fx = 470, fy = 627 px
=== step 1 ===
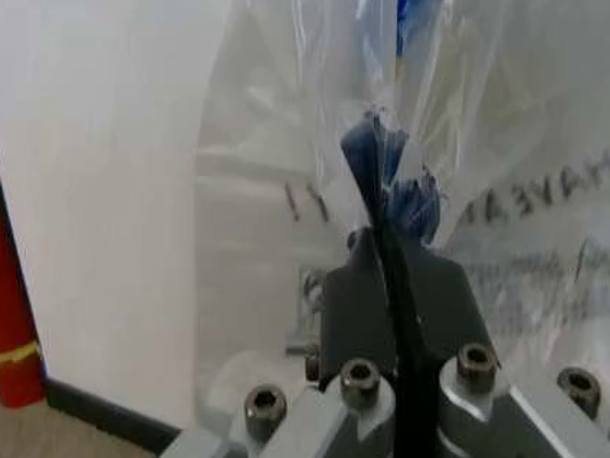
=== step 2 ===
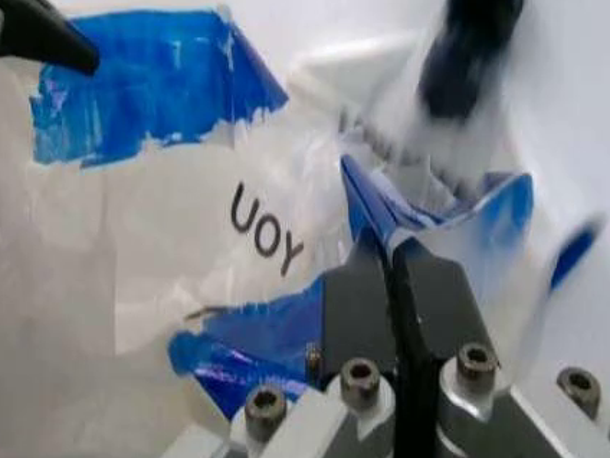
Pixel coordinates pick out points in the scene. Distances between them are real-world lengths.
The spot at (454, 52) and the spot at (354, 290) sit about 28 centimeters from each other.
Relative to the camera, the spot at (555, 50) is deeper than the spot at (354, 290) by 22 centimeters.
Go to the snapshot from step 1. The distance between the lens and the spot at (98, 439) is 85 centimeters.
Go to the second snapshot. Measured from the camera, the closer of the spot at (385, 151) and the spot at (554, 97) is the spot at (554, 97).
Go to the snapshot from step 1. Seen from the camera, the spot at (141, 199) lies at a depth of 68 centimeters.
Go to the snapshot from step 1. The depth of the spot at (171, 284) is 69 centimeters.
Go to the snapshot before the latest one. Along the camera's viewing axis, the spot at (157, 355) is 74 centimeters out.
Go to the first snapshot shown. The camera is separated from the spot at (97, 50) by 66 centimeters.
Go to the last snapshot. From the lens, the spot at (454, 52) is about 35 centimeters away.
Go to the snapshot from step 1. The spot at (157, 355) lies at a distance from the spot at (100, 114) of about 28 centimeters.
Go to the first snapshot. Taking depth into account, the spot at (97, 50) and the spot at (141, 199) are 16 centimeters apart.
